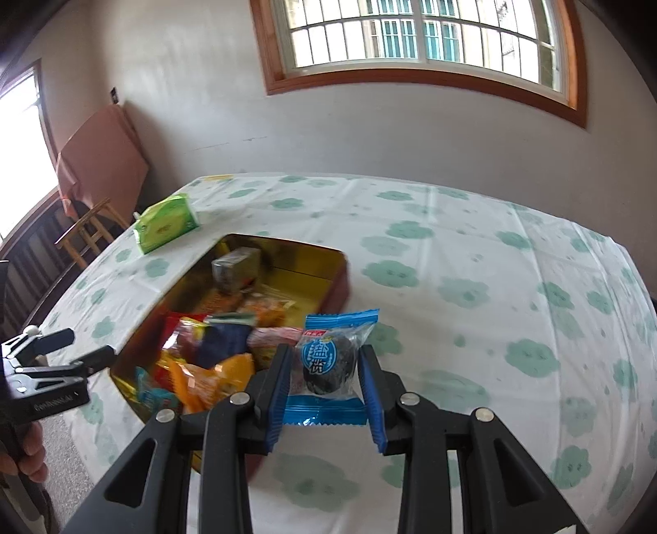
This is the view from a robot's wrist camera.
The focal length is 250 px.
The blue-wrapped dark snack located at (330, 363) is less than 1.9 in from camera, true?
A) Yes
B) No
B)
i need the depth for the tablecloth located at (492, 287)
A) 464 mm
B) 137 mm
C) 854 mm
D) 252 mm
D)
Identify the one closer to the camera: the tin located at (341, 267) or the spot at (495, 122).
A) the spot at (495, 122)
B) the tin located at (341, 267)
B)
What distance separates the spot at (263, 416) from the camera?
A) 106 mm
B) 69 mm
B)
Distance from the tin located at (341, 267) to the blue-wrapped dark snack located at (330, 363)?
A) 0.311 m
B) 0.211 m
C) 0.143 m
C)
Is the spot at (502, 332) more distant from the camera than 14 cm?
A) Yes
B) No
A)
